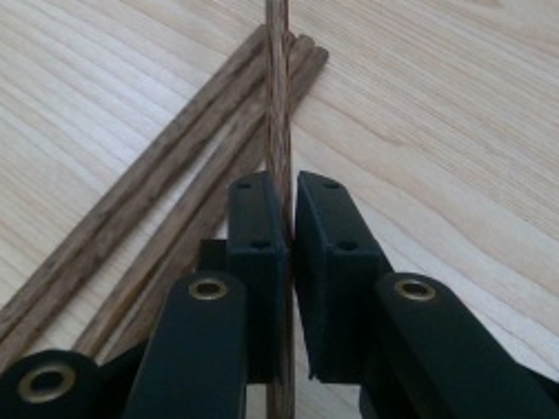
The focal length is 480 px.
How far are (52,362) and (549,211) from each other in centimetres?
16.6

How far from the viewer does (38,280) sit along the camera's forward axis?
0.127 m

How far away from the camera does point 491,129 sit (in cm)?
18.4

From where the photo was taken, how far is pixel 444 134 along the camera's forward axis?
179mm

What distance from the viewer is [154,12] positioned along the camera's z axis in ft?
0.587

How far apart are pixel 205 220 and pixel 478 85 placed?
122 millimetres

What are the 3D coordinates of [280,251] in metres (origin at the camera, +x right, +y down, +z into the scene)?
(0.000, 0.007, 0.081)

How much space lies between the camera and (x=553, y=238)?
168mm

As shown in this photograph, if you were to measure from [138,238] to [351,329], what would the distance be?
0.256 feet

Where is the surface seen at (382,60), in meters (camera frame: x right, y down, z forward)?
(0.039, -0.057, 0.188)

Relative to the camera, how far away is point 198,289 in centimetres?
7.5

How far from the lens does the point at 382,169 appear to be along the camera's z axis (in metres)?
0.167

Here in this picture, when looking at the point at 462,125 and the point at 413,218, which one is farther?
the point at 462,125

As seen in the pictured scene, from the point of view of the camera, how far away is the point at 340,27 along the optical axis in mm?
192

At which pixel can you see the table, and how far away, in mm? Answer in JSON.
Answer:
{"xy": [542, 94], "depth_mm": 196}

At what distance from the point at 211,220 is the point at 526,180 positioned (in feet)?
0.368

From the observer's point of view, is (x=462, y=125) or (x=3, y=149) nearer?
(x=3, y=149)

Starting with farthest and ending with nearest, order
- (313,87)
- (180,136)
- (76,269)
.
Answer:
(313,87)
(180,136)
(76,269)
